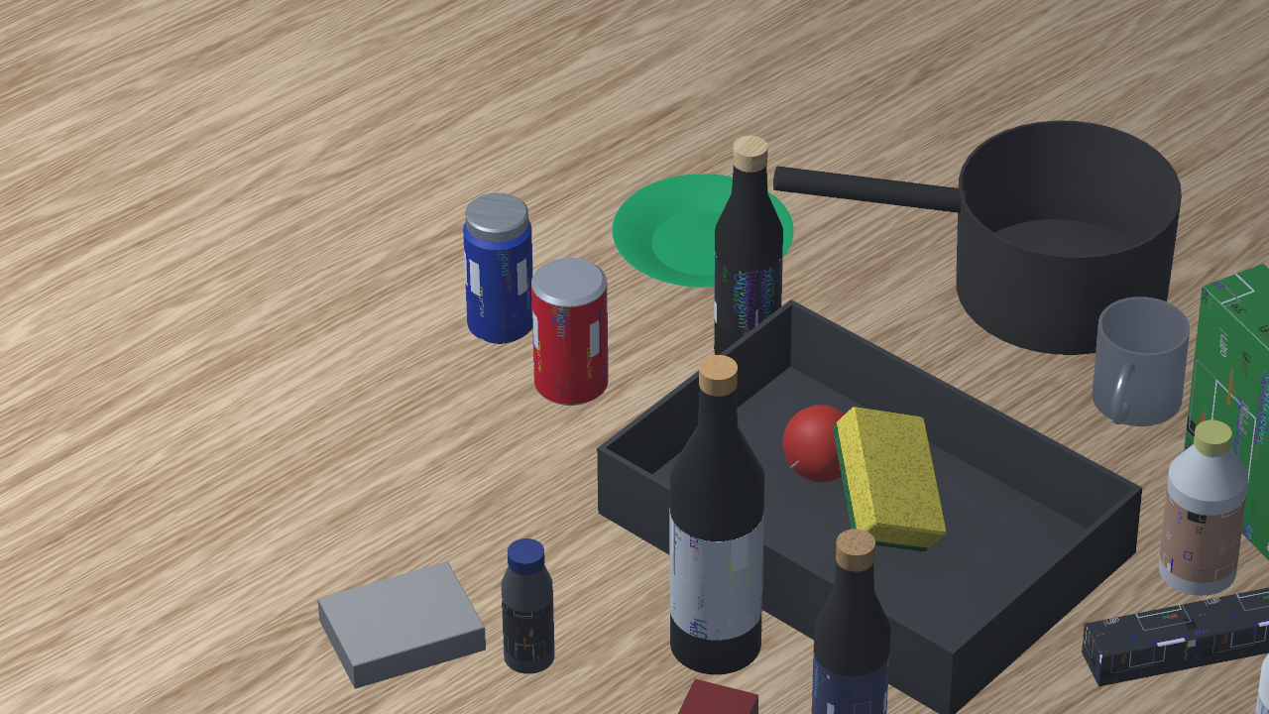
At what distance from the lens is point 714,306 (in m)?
3.60

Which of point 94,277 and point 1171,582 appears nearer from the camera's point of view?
point 1171,582

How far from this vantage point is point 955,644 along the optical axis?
333.6 centimetres

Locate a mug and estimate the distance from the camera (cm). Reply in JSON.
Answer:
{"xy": [1140, 361], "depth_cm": 349.8}

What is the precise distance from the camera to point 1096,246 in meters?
3.73

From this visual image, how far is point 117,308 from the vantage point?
12.067 feet

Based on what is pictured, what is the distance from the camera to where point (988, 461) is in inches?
137.21

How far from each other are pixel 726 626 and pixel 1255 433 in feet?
1.57

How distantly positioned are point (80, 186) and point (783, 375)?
716 mm

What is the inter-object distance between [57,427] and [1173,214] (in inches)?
39.66

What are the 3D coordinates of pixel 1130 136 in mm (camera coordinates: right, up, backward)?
(453, 201, -3676)

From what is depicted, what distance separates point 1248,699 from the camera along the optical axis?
328.9 centimetres

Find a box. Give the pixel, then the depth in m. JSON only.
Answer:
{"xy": [402, 625], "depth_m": 3.323}

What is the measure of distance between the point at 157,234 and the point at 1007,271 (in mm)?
799

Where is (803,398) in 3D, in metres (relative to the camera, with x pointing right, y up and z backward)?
(0.150, -0.036, -3.573)

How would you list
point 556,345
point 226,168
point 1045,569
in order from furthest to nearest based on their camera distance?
point 226,168
point 556,345
point 1045,569

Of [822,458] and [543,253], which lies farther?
[543,253]

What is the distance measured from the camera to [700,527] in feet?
10.53

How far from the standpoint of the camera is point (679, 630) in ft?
10.84
